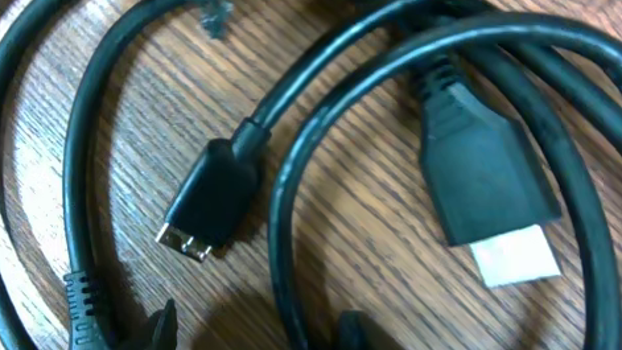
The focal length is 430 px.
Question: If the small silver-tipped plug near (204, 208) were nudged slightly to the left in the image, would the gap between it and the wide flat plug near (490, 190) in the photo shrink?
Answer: No

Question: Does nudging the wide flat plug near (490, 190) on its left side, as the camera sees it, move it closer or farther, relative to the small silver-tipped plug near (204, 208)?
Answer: Farther

